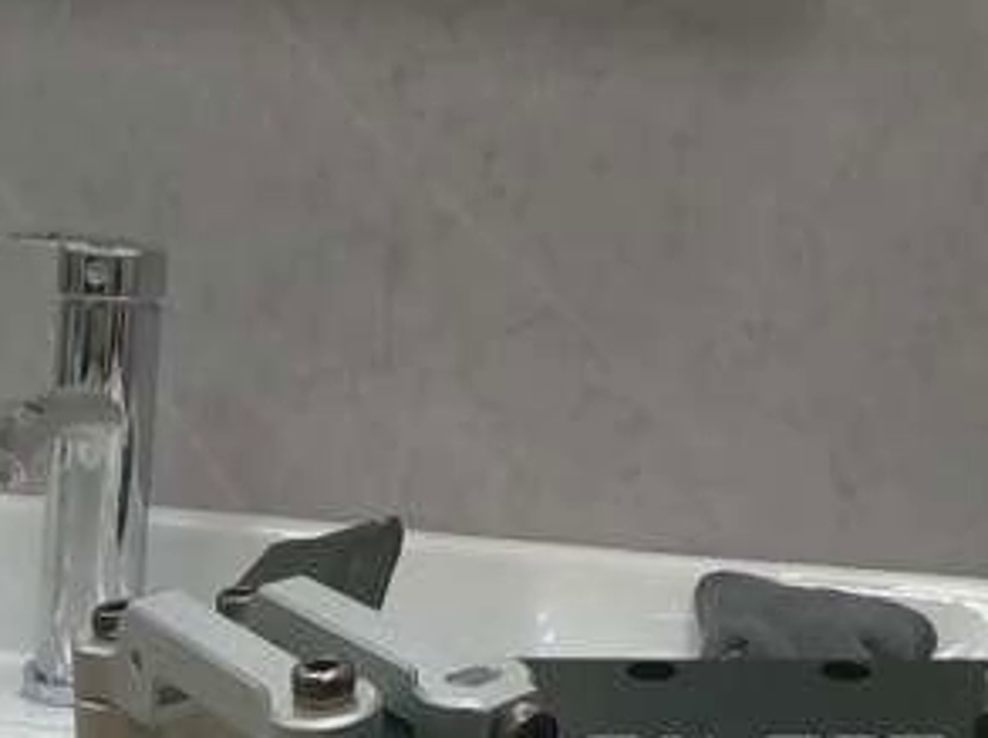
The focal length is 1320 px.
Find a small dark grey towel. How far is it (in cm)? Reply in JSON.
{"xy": [753, 618], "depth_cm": 55.0}
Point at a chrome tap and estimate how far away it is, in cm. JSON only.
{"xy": [72, 436], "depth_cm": 52.1}
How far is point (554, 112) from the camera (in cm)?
64.0
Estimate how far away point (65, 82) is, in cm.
64.6
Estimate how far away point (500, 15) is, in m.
0.644
